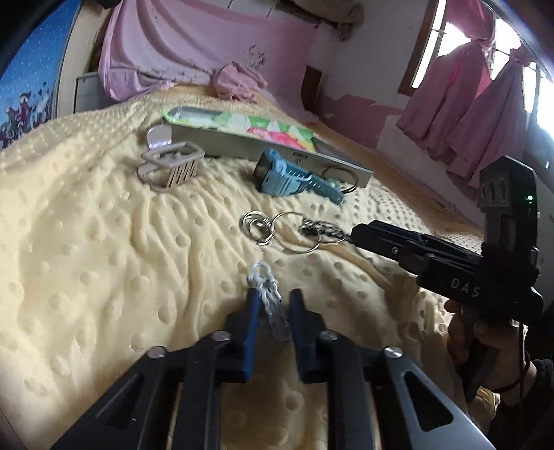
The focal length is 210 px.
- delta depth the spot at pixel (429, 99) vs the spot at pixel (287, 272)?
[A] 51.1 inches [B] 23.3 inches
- [B]
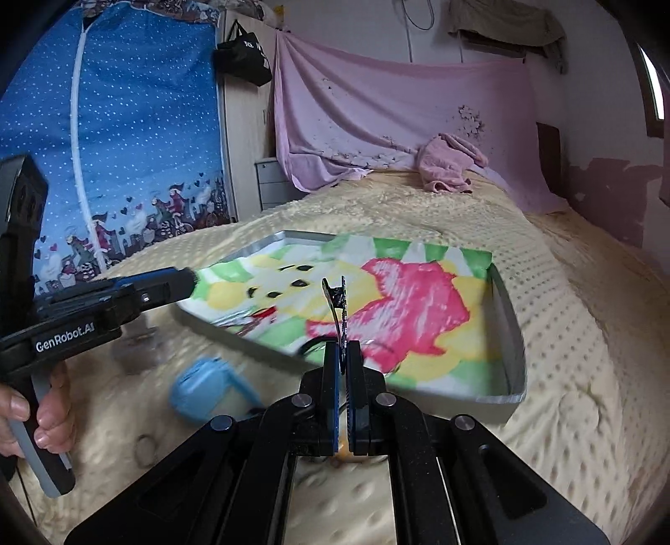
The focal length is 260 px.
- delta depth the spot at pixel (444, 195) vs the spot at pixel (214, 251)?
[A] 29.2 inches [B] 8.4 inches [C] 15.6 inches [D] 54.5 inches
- [C]
